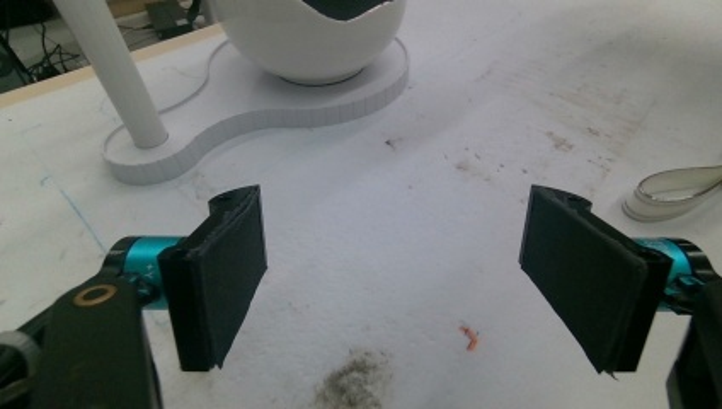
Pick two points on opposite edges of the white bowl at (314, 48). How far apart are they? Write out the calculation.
Physical span ~ 10.7 cm
Edges: (232, 42), (389, 42)
Span in the image = 389 - 232 = 157 px
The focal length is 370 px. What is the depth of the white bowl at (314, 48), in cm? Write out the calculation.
Distance = focal length * physical span / span in the image = 370 * 10.7 / 157 = 25.2 cm
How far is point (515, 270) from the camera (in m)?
0.184
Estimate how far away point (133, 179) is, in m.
0.224
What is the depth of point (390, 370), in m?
0.150
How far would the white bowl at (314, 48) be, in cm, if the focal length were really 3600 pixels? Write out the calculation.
Distance = focal length * physical span / span in the image = 3600 * 10.7 / 157 = 245.4 cm
